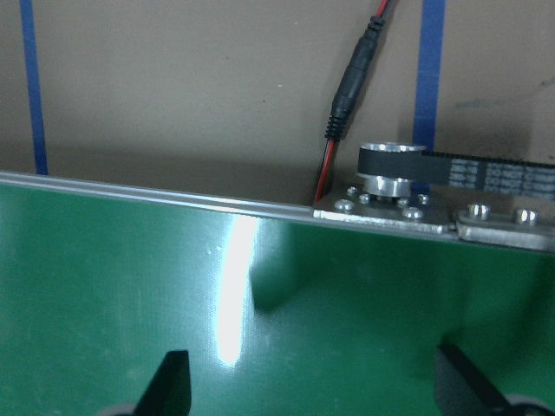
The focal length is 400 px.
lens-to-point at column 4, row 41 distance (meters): 0.261
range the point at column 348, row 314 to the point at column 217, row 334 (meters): 0.058
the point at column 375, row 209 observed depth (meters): 0.154
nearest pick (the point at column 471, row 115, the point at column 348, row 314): point at column 348, row 314
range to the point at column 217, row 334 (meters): 0.171
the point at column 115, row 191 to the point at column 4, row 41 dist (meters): 0.170
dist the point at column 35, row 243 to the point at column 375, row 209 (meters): 0.161
